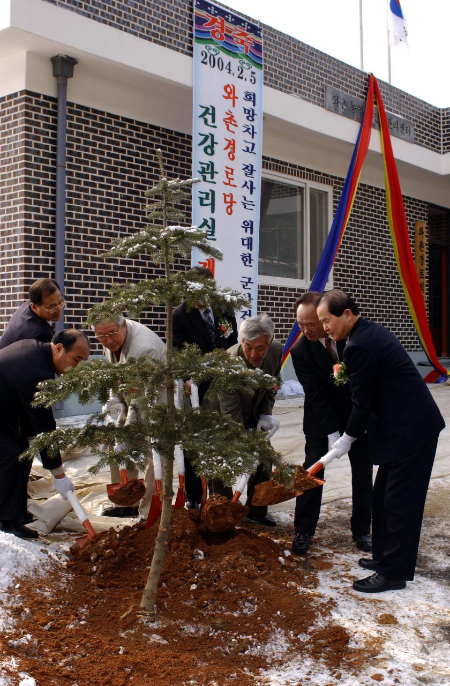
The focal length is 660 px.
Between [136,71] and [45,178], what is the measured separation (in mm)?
1561

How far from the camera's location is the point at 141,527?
3.62m

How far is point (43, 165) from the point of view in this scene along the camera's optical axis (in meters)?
6.86

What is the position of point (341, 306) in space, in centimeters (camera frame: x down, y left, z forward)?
(-18, -60, 338)

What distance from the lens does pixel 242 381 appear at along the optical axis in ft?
9.00

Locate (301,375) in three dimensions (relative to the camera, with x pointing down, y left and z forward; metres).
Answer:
(0.20, -0.47, 4.03)

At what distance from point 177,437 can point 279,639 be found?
0.96m

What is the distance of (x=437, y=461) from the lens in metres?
6.14

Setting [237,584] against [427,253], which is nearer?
[237,584]

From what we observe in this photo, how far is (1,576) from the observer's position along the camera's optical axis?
9.67 ft

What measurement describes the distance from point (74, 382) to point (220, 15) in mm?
6593

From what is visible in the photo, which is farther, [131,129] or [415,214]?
[415,214]

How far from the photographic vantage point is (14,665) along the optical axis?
2361 millimetres

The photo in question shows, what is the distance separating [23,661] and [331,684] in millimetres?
1136

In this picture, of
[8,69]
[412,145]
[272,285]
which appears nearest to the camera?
[8,69]

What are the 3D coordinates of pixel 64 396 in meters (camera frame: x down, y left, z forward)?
(0.22, 0.65, 2.67)

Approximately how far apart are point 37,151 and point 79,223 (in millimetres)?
849

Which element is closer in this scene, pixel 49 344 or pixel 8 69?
pixel 49 344

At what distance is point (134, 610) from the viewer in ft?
9.43

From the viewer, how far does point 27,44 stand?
6453 mm

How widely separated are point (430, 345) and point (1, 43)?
791cm

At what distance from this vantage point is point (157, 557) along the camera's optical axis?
2939mm

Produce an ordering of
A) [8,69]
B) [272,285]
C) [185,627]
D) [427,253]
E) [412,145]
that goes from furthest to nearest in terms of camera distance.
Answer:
1. [427,253]
2. [412,145]
3. [272,285]
4. [8,69]
5. [185,627]
